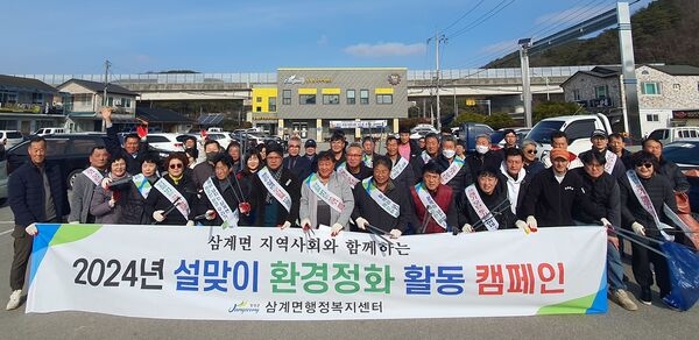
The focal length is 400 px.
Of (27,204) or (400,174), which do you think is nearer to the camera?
(27,204)

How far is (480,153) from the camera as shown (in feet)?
19.2

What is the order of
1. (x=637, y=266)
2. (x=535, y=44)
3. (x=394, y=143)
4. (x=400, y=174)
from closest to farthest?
(x=637, y=266), (x=400, y=174), (x=394, y=143), (x=535, y=44)

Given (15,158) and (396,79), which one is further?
(396,79)

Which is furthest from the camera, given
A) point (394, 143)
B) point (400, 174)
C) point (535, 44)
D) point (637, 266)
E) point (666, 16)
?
point (666, 16)

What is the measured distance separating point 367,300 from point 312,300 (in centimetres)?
50

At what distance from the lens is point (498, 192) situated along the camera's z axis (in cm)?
406

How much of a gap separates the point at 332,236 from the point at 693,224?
3.63 metres

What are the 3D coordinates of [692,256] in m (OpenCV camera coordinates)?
(3.08, 0.78, 3.61)

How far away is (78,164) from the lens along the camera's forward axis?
1081cm

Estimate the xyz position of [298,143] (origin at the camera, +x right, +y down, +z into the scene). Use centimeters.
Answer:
(-85, -44, 675)

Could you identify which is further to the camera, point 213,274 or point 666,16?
point 666,16

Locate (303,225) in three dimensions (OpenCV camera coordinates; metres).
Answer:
(-0.43, 0.52, 3.78)

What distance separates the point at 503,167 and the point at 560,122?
7.94 meters

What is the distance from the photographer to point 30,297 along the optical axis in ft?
12.2

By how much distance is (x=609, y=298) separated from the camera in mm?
4074

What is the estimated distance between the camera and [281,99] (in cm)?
4562

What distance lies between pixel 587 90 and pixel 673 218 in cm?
4390

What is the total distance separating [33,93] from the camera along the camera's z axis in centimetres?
4097

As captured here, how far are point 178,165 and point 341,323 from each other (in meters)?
2.39

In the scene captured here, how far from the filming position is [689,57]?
185ft

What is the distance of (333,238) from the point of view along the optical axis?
3748mm

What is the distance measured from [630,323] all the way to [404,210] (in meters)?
2.19
